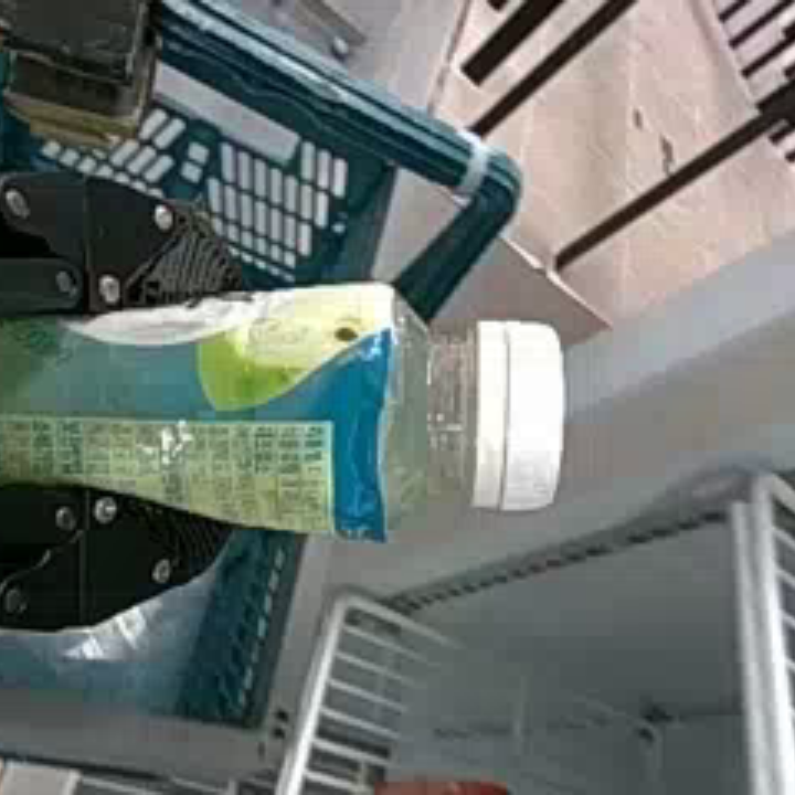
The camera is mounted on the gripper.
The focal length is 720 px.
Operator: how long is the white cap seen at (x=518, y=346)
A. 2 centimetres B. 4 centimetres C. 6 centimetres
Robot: B
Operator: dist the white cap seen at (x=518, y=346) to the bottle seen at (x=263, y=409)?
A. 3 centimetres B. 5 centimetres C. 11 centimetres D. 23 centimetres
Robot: B
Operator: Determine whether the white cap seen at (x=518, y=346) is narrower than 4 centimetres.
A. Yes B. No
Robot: A
